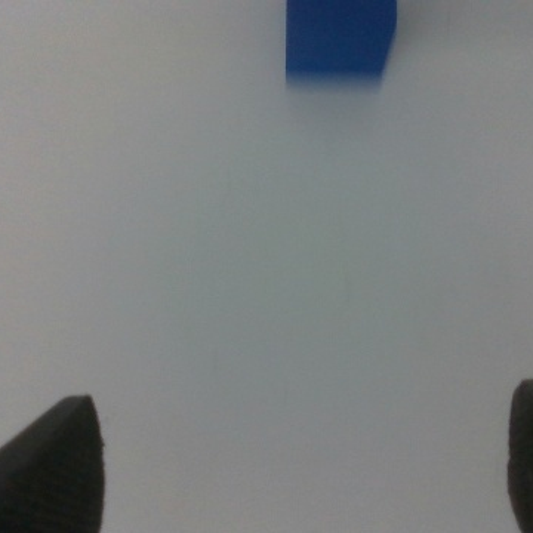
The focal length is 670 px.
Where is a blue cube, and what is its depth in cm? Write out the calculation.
Location: (338, 37)
Edges: (286, 40), (393, 40)
Size in the image = 393 - 286 = 107 px
Physical size: about 4.9 cm
Depth = focal length * physical size / size in the image = 670 * 4.9 / 107 = 30.7 cm
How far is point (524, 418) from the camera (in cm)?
11.0
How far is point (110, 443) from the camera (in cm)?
31.5
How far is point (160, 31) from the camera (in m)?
0.361
